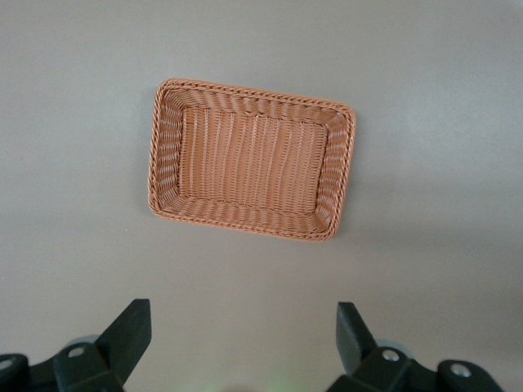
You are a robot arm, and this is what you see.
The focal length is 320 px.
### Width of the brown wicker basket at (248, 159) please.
9.6 inches, roughly.

